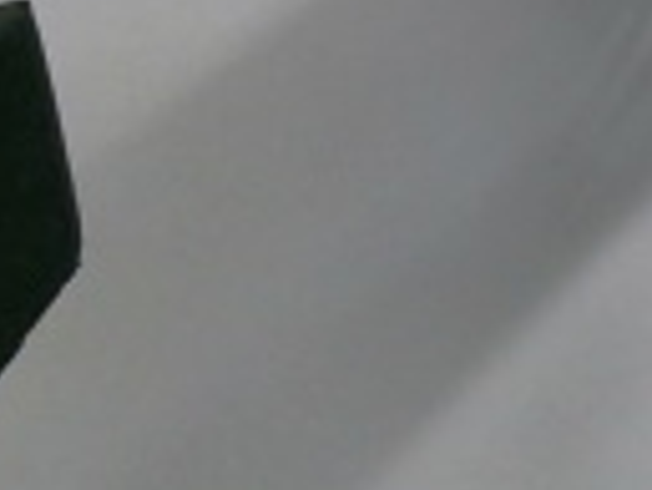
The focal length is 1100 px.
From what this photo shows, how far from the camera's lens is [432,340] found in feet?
0.646

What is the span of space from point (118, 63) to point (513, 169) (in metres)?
0.083

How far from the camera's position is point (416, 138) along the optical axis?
217 millimetres

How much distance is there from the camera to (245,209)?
21.3 centimetres

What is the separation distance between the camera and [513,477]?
0.603ft

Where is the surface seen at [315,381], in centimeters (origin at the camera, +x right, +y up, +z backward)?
(-0.1, -2.3, -19.5)

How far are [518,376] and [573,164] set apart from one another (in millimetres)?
46

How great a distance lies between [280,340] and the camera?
0.199 meters

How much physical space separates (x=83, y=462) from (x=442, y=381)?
60 millimetres

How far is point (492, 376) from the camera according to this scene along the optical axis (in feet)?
0.632

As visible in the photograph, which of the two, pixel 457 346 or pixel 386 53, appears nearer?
pixel 457 346

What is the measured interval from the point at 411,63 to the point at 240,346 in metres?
0.068

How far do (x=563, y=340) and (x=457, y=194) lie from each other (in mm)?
36

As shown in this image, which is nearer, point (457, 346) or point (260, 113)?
point (457, 346)

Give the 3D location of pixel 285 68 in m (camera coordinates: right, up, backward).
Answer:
(-0.008, 0.036, -0.228)

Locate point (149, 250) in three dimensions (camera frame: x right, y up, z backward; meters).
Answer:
(-0.031, 0.000, -0.210)

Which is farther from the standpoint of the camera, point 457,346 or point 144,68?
point 144,68

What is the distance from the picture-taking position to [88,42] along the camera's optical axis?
23.4cm

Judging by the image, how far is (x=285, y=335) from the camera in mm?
200

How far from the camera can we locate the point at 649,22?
226 millimetres

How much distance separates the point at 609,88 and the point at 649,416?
7.0 cm
